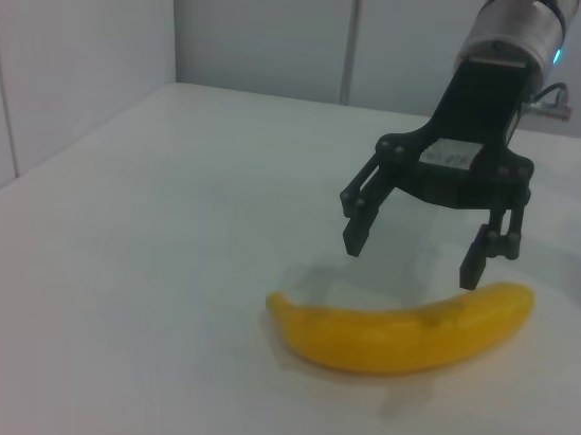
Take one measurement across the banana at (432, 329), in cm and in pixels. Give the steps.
Real size ≈ 16.5 cm
Endpoints: (281, 336), (523, 325)
Size in the image = √((523 - 281)² + (336 - 325)²) = 242 px
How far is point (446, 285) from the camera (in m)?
0.488
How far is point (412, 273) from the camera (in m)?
0.499
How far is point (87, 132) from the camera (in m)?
0.693
